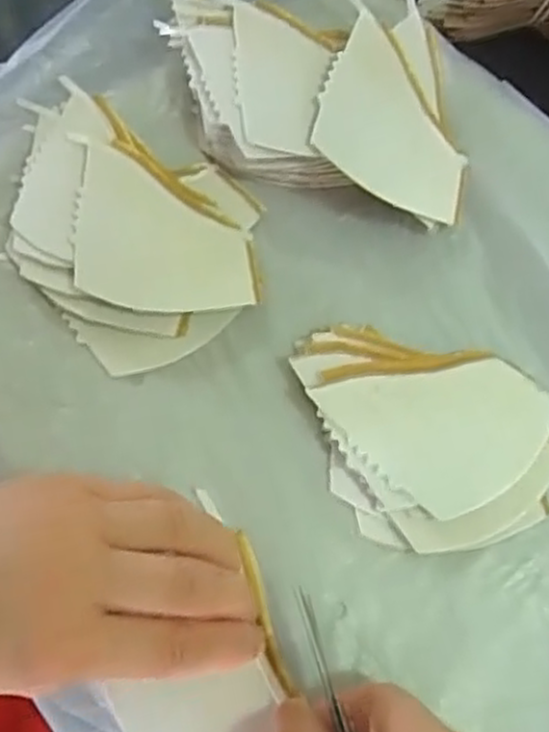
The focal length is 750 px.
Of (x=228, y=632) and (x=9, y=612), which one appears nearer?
(x=9, y=612)

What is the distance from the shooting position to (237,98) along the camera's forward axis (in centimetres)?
33.3

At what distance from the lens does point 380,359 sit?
0.317 metres

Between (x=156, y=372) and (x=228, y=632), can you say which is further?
(x=156, y=372)

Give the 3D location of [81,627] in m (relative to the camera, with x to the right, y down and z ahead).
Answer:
(-0.062, 0.083, 0.247)

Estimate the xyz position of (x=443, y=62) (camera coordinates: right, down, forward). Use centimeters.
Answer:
(8.2, -14.9, 35.8)

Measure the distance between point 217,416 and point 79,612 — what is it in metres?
0.102

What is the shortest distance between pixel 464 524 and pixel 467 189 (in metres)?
0.153

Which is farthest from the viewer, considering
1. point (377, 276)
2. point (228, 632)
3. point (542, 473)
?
point (377, 276)

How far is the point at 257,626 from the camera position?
291 millimetres

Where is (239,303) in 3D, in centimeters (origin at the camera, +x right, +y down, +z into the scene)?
(-1.5, -2.7, 32.3)

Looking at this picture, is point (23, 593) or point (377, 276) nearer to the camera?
point (23, 593)

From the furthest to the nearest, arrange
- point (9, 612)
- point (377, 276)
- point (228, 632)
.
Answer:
point (377, 276), point (228, 632), point (9, 612)

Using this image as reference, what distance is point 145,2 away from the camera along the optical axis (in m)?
0.370

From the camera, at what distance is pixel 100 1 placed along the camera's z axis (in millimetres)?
361

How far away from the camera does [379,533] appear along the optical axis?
307 mm

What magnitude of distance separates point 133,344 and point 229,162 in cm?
9.6

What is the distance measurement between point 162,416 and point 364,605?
0.112 metres

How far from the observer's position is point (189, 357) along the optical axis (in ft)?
1.077

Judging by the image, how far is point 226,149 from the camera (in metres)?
0.346

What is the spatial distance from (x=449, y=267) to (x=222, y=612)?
0.181m

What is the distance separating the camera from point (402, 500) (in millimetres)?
301

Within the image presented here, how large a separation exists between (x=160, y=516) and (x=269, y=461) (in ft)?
0.204
